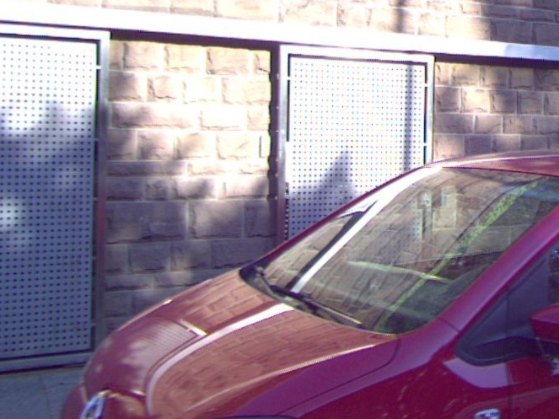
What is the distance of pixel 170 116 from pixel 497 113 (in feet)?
8.65

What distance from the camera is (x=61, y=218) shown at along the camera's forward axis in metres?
5.53

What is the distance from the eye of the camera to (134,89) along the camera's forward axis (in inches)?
224

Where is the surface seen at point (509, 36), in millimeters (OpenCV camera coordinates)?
(1850, -1332, 6421)

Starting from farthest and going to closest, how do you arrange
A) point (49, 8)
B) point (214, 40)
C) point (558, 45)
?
point (558, 45) → point (214, 40) → point (49, 8)

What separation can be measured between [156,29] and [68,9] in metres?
0.58

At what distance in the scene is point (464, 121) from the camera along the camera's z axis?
6.48 metres

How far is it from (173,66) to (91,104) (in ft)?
1.96

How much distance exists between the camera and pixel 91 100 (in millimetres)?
5511

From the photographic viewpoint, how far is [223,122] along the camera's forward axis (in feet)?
19.3

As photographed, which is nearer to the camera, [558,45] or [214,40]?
[214,40]

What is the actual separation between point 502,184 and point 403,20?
3.77 meters

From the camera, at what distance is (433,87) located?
6.38 meters

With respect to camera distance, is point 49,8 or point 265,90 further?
point 265,90

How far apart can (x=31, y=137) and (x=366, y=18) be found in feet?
7.95

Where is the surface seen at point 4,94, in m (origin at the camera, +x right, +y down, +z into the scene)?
(-1.60, -0.68, 5.33)

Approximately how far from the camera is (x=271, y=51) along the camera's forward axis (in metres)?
5.87

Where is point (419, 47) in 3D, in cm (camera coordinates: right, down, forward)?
(107, -118, 622)

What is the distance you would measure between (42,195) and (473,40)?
325 cm

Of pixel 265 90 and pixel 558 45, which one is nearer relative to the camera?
pixel 265 90

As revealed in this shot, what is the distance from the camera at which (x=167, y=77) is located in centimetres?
574

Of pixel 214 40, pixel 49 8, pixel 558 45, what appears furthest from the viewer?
pixel 558 45

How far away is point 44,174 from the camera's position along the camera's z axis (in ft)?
17.9
